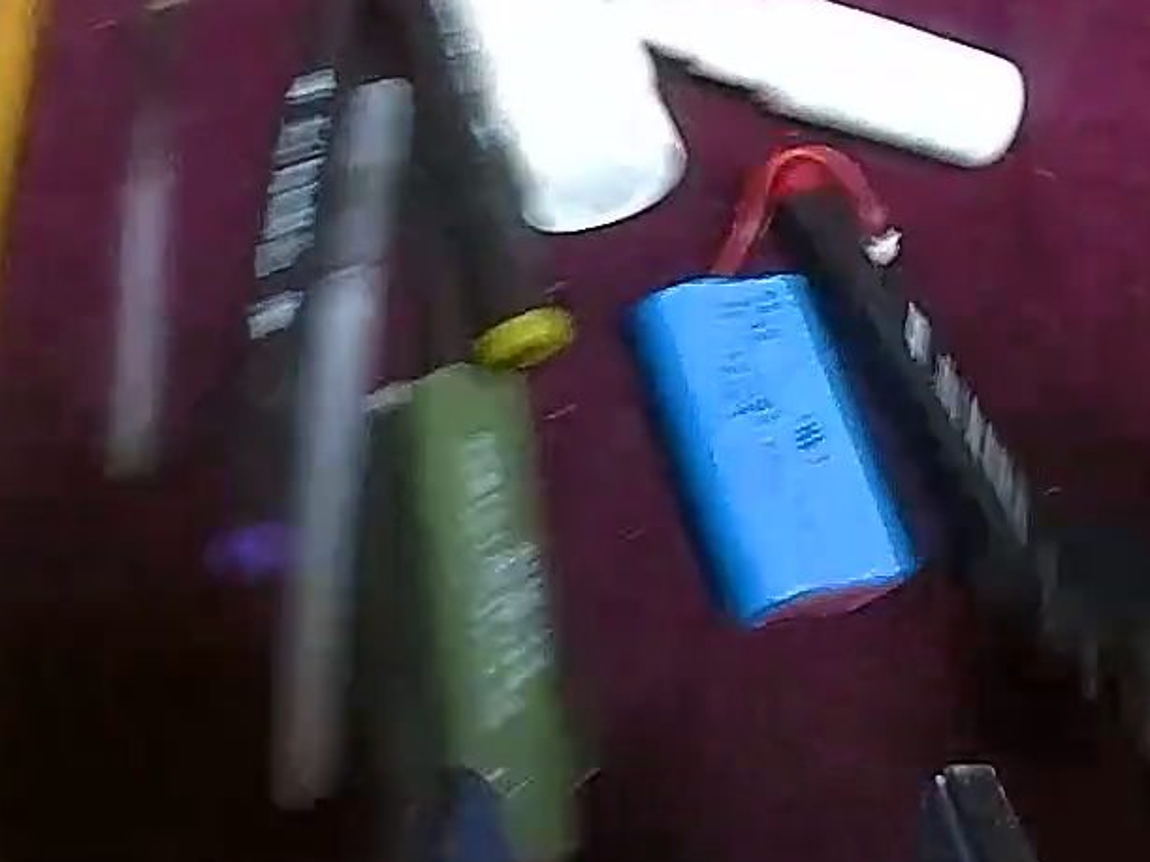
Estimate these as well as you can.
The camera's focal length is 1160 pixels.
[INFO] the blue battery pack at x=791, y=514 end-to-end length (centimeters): 6.7
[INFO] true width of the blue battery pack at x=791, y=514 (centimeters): 3.7
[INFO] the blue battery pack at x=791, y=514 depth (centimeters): 20.7
